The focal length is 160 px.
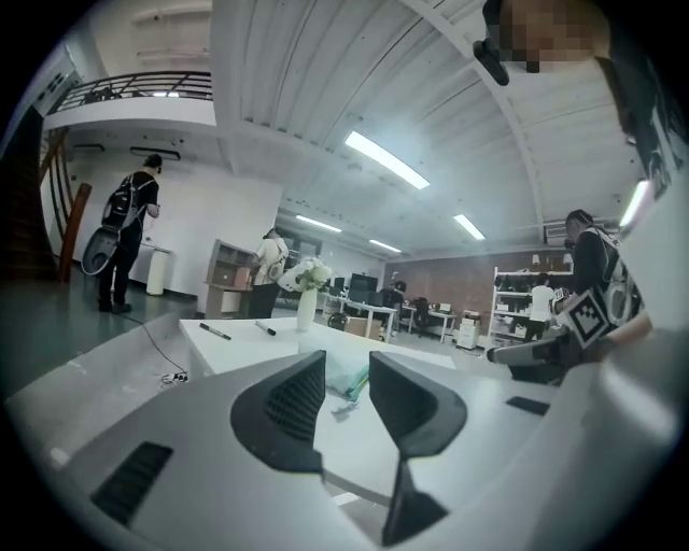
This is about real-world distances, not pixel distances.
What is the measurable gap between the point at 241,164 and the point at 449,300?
581.3 cm

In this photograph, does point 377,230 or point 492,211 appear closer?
point 492,211

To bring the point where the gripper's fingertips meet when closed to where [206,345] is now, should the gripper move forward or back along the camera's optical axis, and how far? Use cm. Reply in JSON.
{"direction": "forward", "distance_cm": 20.4}

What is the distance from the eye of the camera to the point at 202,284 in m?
2.30

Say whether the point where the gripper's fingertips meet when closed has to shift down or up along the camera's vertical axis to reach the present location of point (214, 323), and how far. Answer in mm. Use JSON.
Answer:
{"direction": "down", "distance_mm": 119}

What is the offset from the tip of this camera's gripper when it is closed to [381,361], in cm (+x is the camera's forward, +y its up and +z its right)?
(-1.5, -0.1, 1.4)

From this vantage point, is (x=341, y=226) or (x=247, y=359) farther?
(x=341, y=226)

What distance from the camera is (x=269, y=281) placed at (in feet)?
5.97

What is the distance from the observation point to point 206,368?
0.24 m

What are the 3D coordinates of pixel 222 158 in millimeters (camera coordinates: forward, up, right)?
(2177, 2157, -2302)

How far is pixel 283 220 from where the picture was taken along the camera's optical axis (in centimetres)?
435.4

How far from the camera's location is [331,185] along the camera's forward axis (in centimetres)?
291.6

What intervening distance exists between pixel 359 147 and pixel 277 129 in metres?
1.27

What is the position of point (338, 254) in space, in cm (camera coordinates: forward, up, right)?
(503.0, 64.4, -25.9)

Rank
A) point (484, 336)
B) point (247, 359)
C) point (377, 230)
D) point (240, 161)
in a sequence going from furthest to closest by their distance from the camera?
point (377, 230) → point (484, 336) → point (240, 161) → point (247, 359)

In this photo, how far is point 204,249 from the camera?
2296mm

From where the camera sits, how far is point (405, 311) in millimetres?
4554

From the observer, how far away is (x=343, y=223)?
446.0cm

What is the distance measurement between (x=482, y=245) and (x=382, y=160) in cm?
400.1

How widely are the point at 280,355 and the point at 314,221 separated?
3818 millimetres

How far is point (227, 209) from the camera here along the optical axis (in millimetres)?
2492

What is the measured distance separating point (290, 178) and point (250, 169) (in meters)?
0.82

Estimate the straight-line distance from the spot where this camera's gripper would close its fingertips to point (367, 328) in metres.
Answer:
2.80

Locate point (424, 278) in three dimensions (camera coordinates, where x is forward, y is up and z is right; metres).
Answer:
(4.753, -0.097, 2.410)

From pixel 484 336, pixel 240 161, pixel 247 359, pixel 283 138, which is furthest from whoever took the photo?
pixel 484 336

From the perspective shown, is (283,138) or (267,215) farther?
(267,215)

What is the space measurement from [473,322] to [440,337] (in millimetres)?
977
